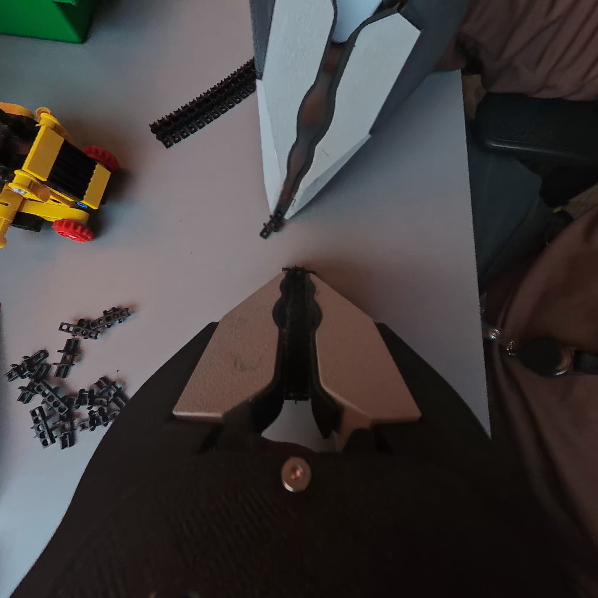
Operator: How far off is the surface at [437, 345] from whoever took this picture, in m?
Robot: About 0.152 metres.
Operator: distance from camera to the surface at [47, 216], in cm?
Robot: About 14.4 centimetres.
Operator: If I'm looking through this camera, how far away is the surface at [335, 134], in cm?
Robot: About 12.8 centimetres.
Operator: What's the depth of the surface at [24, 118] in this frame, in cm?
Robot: About 11.9 centimetres.
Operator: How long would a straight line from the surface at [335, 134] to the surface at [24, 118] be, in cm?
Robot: About 14.9 centimetres.
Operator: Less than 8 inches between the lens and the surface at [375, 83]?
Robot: Yes.
